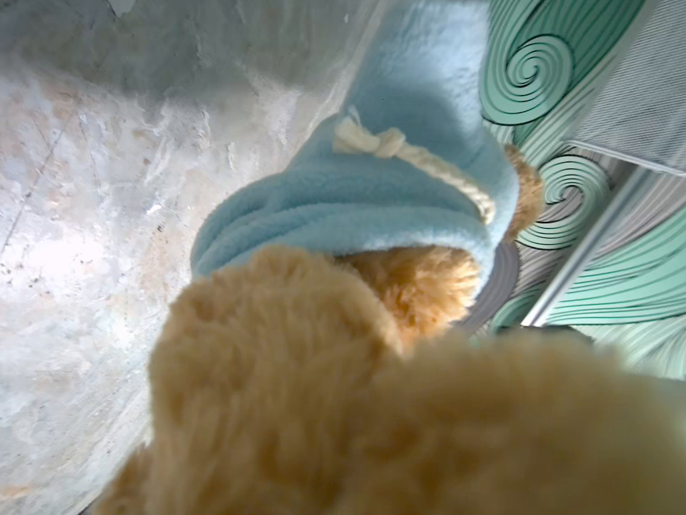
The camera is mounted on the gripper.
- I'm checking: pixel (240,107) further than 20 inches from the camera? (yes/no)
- no
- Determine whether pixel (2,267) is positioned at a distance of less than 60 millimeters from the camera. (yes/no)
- no
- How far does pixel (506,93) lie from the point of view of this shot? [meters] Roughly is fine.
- around 0.64 meters
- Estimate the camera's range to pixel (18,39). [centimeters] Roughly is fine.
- around 11 centimeters
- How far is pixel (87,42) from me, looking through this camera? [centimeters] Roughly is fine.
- around 13 centimeters
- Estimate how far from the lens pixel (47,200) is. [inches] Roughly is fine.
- around 6 inches
